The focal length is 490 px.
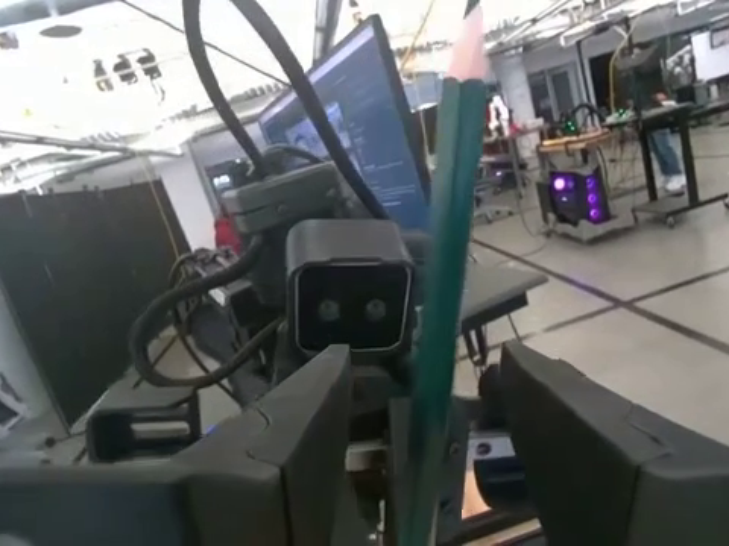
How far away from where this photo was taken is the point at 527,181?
17.818ft

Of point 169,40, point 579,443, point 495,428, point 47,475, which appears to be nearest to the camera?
point 47,475

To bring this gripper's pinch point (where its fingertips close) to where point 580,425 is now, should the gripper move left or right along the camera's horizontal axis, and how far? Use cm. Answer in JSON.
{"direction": "right", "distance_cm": 1.8}

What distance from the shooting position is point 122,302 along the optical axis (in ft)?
13.826

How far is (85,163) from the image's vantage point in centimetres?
427.0

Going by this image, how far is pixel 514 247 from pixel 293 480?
16.868ft

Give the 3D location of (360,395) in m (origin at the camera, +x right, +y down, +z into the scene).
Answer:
(-0.001, 0.046, 0.184)

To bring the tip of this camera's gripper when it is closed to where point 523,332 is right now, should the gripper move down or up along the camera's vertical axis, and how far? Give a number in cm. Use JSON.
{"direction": "down", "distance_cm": 36.1}

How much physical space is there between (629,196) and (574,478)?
18.135 ft

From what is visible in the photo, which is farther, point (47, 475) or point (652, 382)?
point (652, 382)

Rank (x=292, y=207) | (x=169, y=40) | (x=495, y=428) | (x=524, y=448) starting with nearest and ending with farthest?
(x=524, y=448), (x=495, y=428), (x=292, y=207), (x=169, y=40)

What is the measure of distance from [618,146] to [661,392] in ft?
11.246

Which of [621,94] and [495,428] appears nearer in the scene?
[495,428]

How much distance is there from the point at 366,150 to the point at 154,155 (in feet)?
14.277

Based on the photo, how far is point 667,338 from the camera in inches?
100.58

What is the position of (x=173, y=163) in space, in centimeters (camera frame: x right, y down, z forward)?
(-183.2, -106.1, 478.7)

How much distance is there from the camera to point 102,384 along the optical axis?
389.5 centimetres

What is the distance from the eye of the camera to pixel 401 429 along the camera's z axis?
160 millimetres

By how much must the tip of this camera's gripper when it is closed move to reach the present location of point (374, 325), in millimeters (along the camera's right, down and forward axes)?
(-10, 1, 82)

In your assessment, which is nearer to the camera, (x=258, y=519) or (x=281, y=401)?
(x=258, y=519)

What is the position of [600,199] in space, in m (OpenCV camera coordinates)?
(2.158, -0.673, 4.428)

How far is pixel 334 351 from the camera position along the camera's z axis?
0.336 ft

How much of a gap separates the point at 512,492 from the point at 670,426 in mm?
160

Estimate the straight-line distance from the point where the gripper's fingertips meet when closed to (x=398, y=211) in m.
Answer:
0.796

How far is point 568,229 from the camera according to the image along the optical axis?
185.68 inches

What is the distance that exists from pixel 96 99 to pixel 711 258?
5.049m

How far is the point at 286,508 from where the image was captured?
0.061 m
